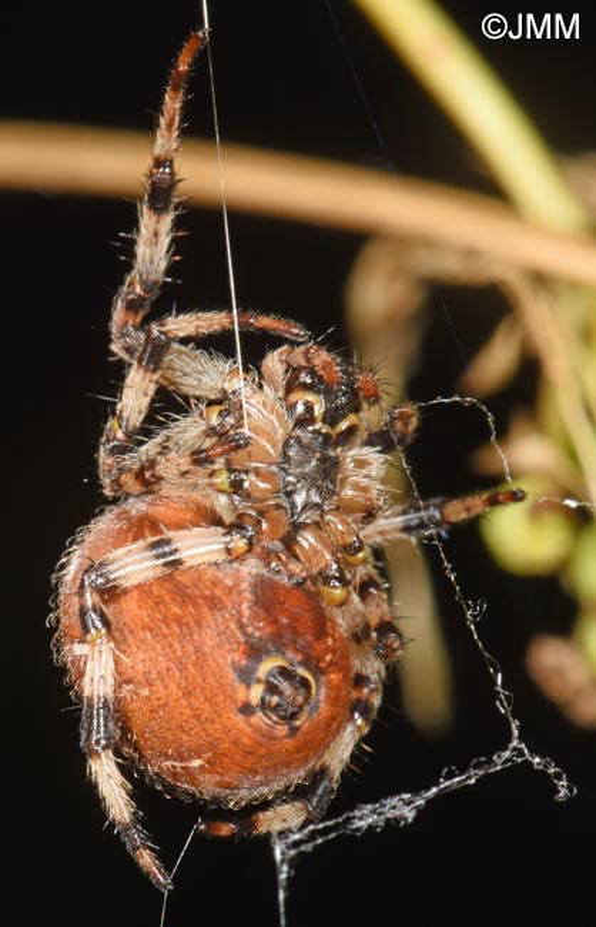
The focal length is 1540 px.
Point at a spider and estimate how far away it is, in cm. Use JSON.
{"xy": [228, 559], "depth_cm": 5.5}
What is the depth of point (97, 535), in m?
0.06
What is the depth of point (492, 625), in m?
0.07
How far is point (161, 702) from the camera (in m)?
0.05
